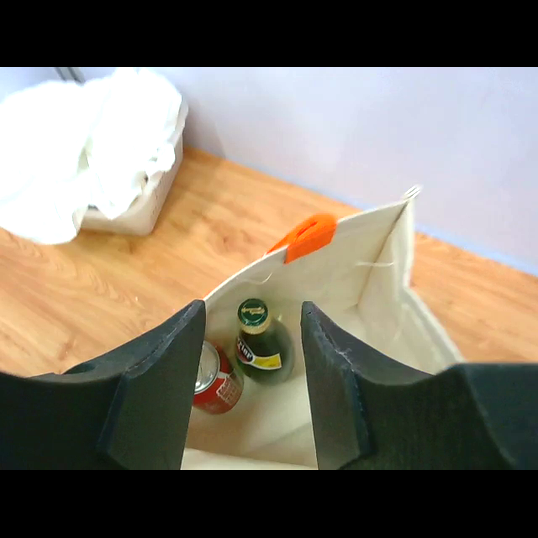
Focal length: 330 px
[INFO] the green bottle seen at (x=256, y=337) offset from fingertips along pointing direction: 6.0 cm
